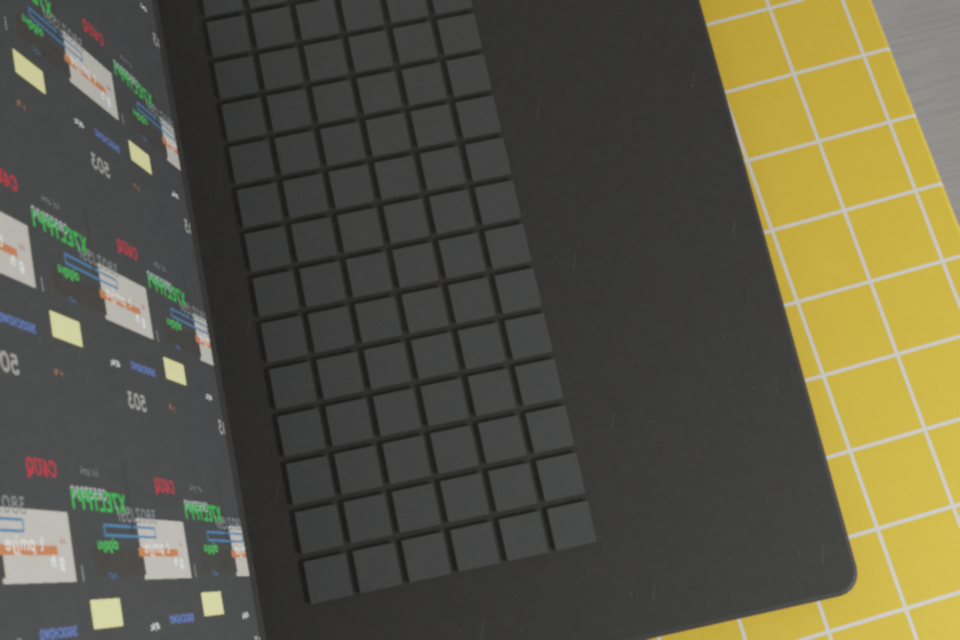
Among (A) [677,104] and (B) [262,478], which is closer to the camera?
(B) [262,478]

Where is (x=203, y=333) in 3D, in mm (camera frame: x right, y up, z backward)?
(-107, -5, -476)

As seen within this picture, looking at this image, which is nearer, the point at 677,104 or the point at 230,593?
the point at 230,593

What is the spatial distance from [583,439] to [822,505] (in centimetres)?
9.5

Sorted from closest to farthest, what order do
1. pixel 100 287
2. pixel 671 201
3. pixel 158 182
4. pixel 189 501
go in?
pixel 100 287 → pixel 189 501 → pixel 158 182 → pixel 671 201

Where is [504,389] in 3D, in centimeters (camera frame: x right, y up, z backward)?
(1.0, -2.7, -48.5)

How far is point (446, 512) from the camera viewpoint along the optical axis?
0.475m

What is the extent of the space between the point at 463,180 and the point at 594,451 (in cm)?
12.2

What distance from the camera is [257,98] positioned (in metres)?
0.512

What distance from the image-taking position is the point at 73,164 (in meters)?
0.390

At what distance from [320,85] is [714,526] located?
9.44 inches

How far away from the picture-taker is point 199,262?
0.494 meters

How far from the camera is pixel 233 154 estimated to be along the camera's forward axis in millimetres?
506

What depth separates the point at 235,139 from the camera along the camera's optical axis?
508 mm

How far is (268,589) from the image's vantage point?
468 mm

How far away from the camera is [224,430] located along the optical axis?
473 millimetres

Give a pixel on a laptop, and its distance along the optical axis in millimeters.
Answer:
(391, 328), 491 millimeters

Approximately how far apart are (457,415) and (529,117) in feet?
0.421
